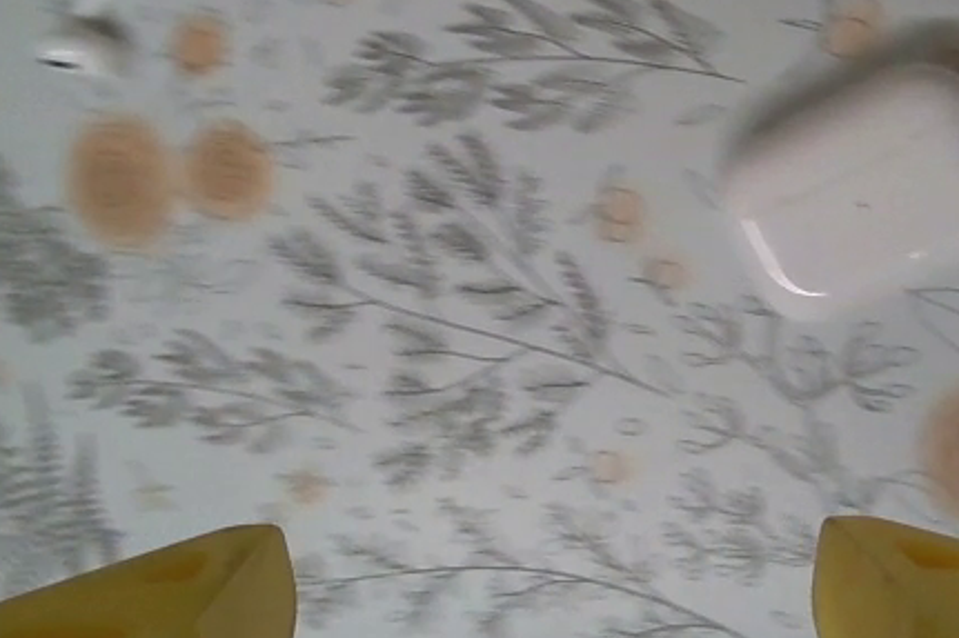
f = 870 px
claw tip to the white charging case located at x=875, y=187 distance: 5 inches
